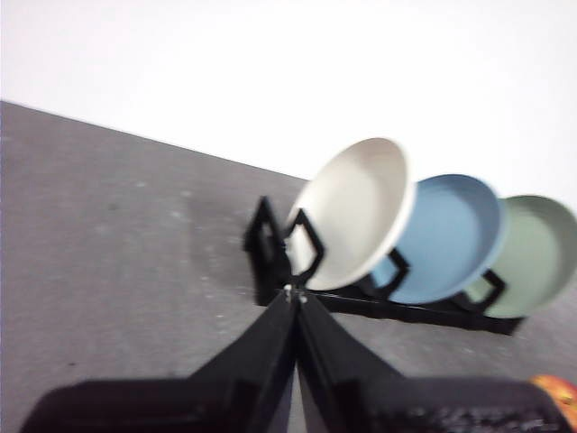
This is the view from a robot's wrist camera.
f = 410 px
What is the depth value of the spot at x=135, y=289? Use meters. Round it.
0.39 m

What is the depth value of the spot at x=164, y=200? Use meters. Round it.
0.56 m

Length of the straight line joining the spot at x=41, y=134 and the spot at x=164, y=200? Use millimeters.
216 mm

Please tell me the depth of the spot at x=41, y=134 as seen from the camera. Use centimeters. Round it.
60 cm

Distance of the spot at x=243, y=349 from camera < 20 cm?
yes

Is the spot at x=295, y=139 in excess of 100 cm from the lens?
no

